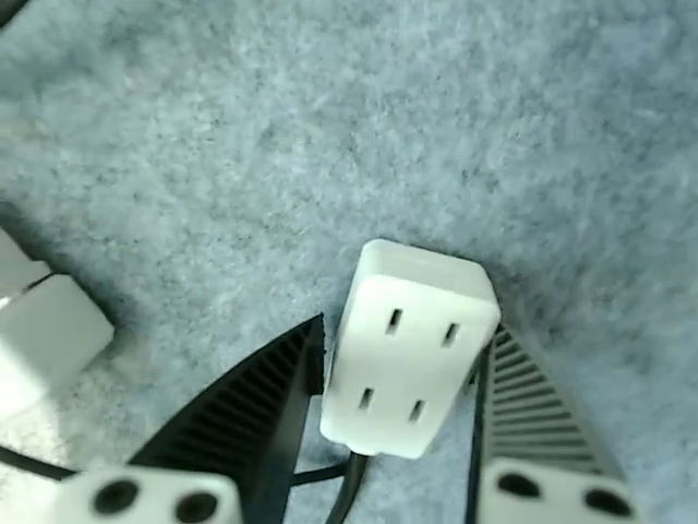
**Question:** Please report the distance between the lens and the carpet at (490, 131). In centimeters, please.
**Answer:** 10.5 cm.

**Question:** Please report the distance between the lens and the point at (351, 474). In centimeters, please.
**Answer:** 14.2 cm.

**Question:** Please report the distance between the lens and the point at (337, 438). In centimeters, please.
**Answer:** 11.8 cm.

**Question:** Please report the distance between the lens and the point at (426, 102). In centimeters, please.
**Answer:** 10.2 cm.

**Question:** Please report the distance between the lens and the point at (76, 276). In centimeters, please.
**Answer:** 12.1 cm.

